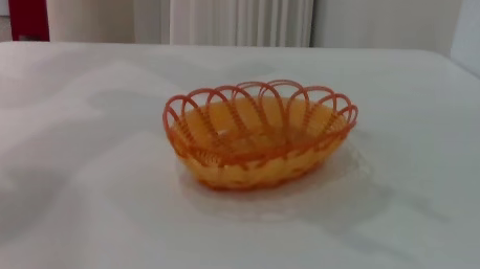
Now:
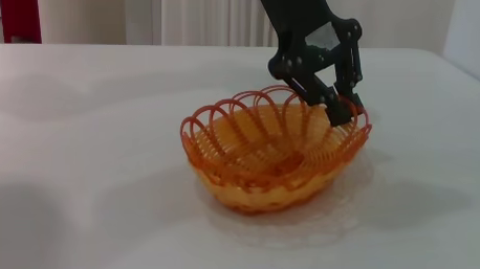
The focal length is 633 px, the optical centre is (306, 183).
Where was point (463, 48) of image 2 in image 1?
[468, 50]
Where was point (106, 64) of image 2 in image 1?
[116, 62]
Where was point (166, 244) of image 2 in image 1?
[175, 237]
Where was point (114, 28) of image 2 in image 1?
[122, 28]
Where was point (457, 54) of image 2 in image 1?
[462, 56]
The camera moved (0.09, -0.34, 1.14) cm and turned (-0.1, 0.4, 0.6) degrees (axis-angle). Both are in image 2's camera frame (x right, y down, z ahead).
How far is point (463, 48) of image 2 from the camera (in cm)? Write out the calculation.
In image 1: (468, 50)
Lens distortion: small
Without the rotation = (468, 50) rotated by (0.1, -0.4, -0.6) degrees = (462, 47)
Shift in x = 462 - 463 = -1 px, too small to triangulate
Depth ≈ 85.6 cm
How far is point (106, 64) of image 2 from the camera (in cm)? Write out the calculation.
In image 1: (116, 62)
Lens distortion: small
Without the rotation = (116, 62) rotated by (0.1, -0.4, -0.6) degrees = (110, 63)
Shift in x = 110 - 106 = 4 px, too small to triangulate
Depth ≈ 73.2 cm
